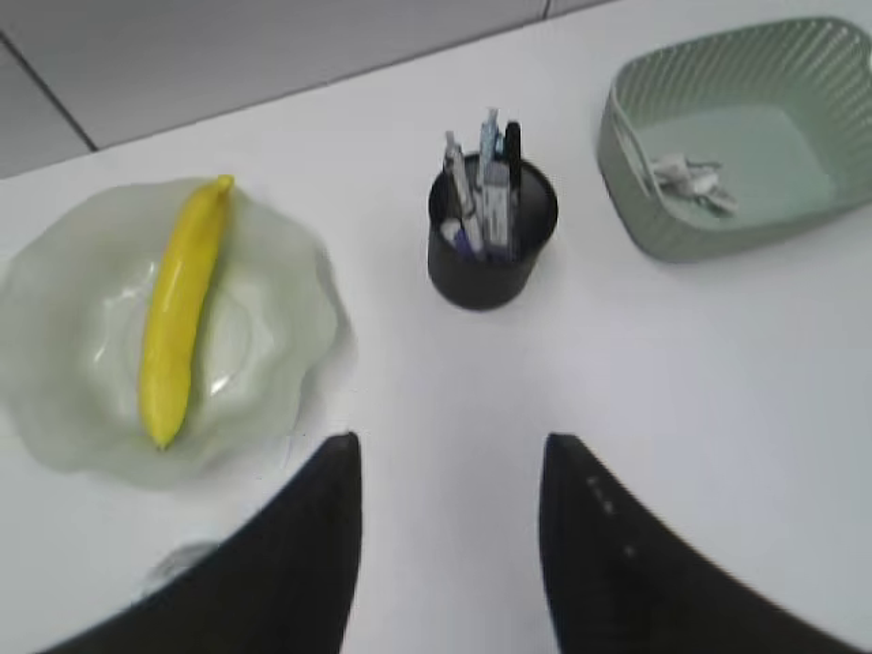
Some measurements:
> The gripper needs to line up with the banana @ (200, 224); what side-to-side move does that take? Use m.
left 0.160 m
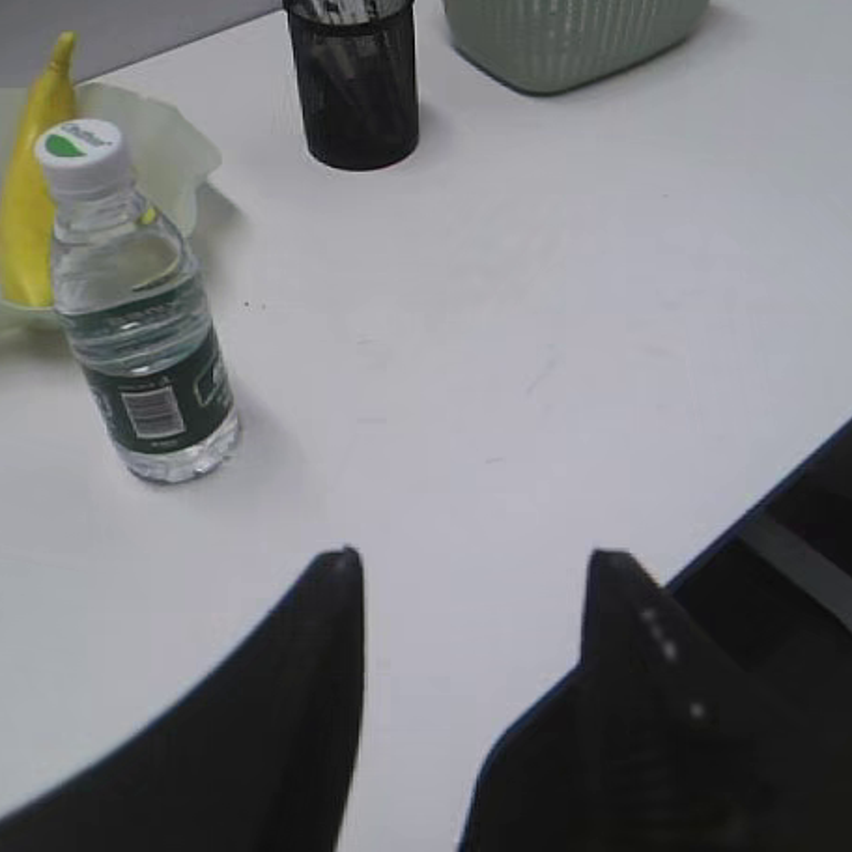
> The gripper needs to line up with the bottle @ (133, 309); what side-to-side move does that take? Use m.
left 0.129 m
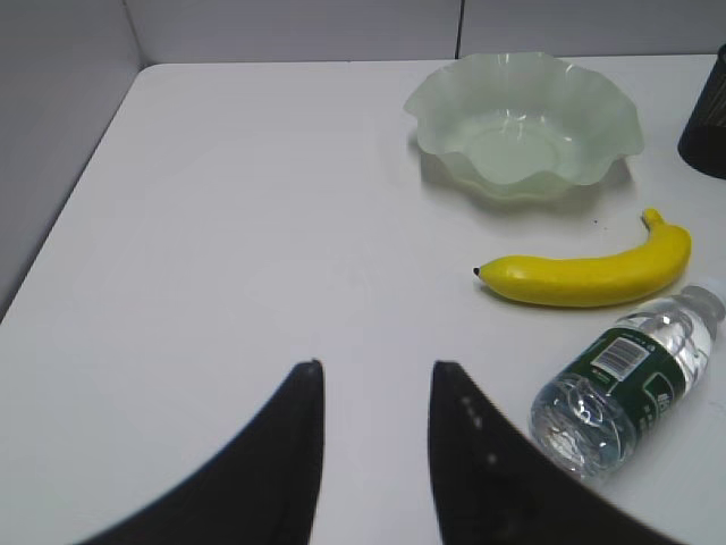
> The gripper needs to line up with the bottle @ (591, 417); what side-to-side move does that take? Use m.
right 0.116 m
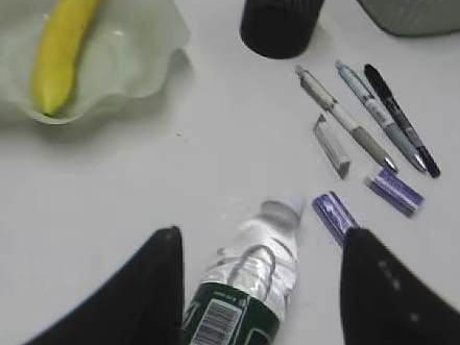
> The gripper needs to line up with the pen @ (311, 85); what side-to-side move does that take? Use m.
right 0.055 m
